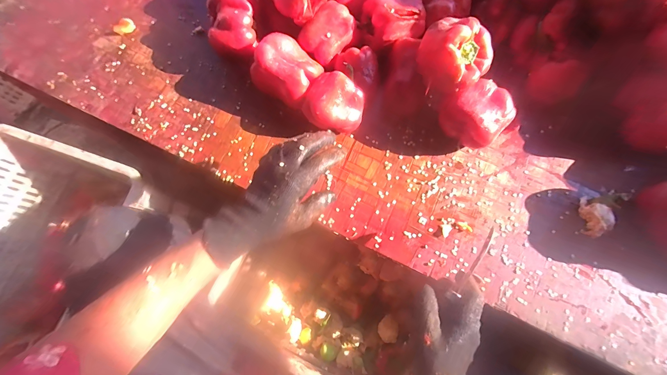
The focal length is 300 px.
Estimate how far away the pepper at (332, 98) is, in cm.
44.3
